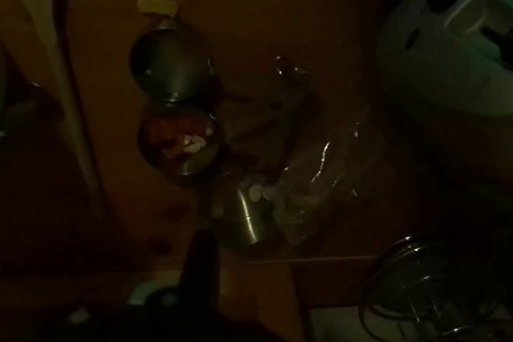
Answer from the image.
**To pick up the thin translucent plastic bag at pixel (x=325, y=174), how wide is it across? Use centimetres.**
6.5

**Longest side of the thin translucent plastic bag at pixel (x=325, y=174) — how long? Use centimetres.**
12.9

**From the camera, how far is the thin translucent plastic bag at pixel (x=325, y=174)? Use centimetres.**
49.1

